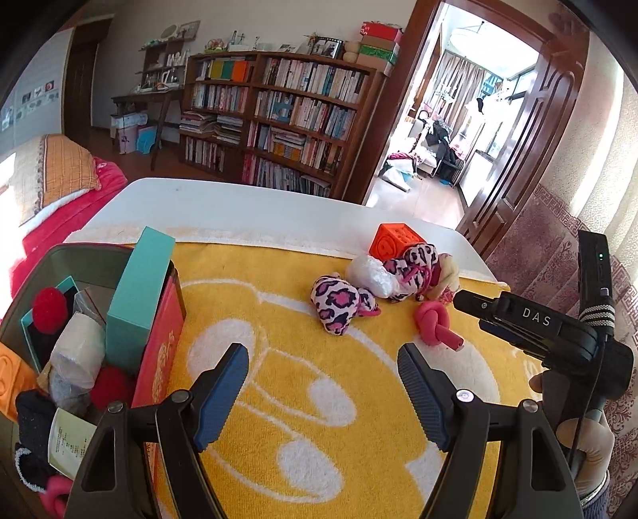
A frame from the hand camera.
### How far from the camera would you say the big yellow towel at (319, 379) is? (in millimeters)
198 millimeters

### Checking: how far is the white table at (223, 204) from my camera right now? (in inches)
14 inches

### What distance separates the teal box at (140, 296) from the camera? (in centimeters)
12 centimeters

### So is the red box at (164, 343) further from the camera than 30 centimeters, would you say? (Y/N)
N

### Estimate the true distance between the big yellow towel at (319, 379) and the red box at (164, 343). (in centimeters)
13 centimeters

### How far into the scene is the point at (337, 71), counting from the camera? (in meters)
1.07 meters

